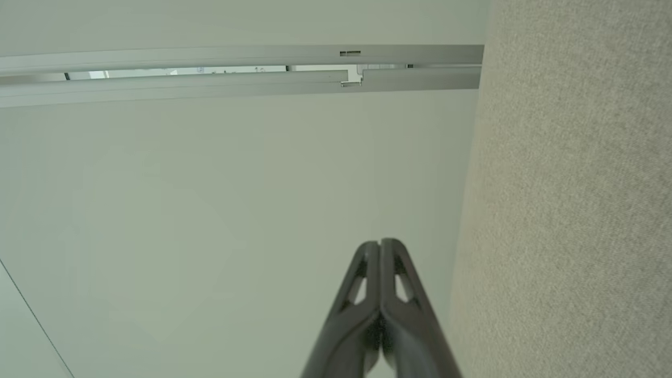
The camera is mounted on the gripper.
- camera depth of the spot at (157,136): 74.9 cm
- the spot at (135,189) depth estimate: 79.5 cm
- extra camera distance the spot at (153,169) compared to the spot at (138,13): 11.2 cm
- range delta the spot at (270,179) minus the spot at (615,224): 61.3 cm
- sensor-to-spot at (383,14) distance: 66.3 cm
